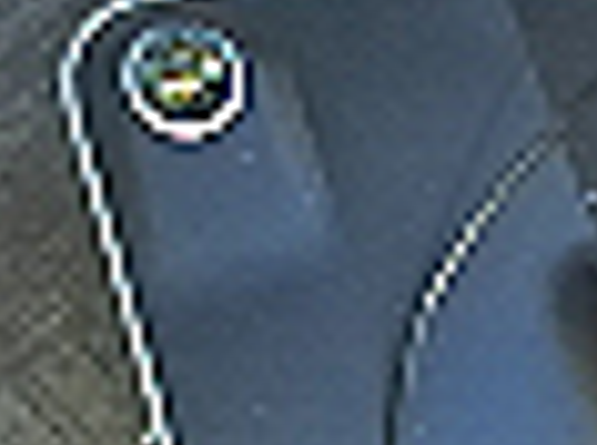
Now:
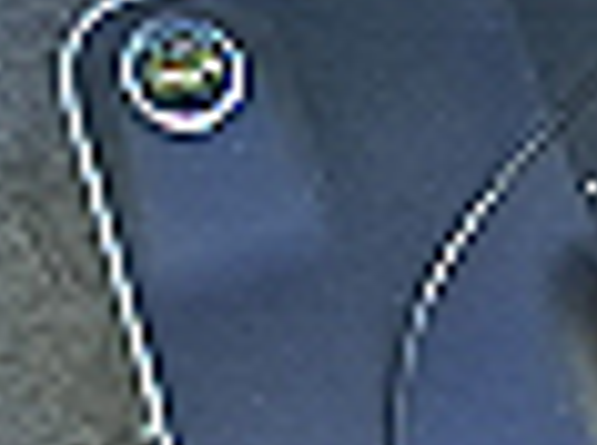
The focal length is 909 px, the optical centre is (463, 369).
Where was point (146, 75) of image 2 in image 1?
moved
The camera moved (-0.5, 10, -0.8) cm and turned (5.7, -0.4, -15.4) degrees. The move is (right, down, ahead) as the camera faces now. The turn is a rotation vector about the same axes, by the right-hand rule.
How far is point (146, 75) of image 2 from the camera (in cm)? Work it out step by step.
Same point in image 1: it moved, so can't triangulate
Depth ≈ 41.9 cm
